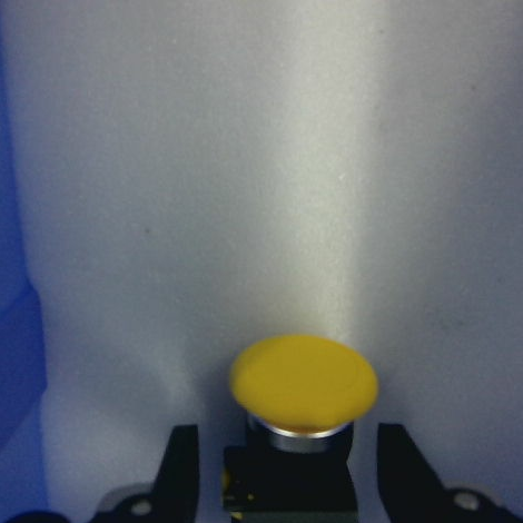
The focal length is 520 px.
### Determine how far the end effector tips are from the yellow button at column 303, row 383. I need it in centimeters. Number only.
2.9

